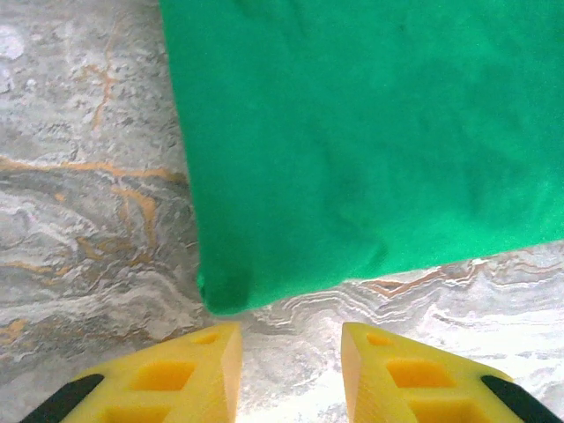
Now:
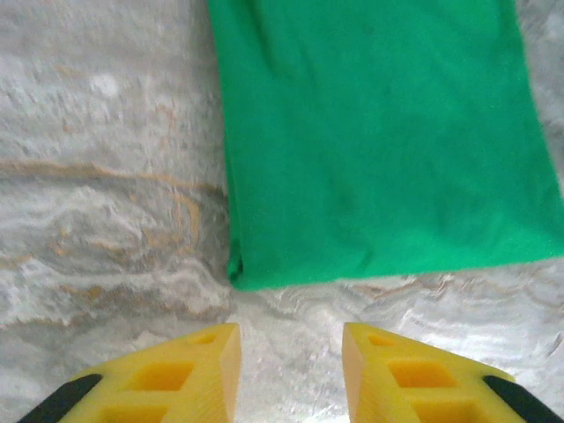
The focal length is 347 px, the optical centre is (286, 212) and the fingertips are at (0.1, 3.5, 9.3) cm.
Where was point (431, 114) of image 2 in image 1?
[459, 57]
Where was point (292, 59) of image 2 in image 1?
out of view
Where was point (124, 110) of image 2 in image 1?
[36, 75]
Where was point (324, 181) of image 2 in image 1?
[317, 158]
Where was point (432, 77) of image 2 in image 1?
[460, 5]
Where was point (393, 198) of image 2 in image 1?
[412, 175]
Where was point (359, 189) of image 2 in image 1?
[365, 166]
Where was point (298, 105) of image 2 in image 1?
[277, 54]
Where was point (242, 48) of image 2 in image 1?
out of view
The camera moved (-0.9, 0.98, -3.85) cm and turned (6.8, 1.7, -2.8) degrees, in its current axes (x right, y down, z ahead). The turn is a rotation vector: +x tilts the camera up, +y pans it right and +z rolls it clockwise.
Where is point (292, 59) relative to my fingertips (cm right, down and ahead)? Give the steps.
Match in image 1: out of view, so can't triangulate
Depth ≈ 16.2 cm
Right of the camera = (x - centre x) × depth / focal length = (292 - 286) × 16.2 / 347 = 0.3 cm
Down from the camera = (y - centre y) × depth / focal length = (59 - 212) × 16.2 / 347 = -7.1 cm
Offset = (right, down, depth) - fingertips = (0.3, -7.1, 16.2) - (0.1, 3.5, 9.3) = (0.2, -10.6, 6.9) cm
Between the fingers? no
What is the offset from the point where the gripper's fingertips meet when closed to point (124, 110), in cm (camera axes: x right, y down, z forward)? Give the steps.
Match in image 1: (36, 75)
Lens distortion: small
With the camera's turn undone = (36, 75) rotated by (-6.8, -1.7, 2.8) degrees = (37, 106)
Parallax in x = 37 - 124 = -87 px
Pixels from centre = 37 - 286 = -249 px
Depth = (focal length × move right - pixels from centre × move ahead) / parallax = (347 × (-0.9) - (-249) × (-3.85)) / (-87) = (-312.3 - 958.65) / (-87) = -1270.95 / (-87) = 14.6 cm
Right of the camera = (x - centre x) × depth / focal length = (124 - 286) × 14.6 / 347 = -6.8 cm
Down from the camera = (y - centre y) × depth / focal length = (110 - 212) × 14.6 / 347 = -4.3 cm
Offset = (right, down, depth) - fingertips = (-6.8, -4.3, 14.6) - (0.1, 3.5, 9.3) = (-6.9, -7.8, 5.3) cm
Between the fingers? no
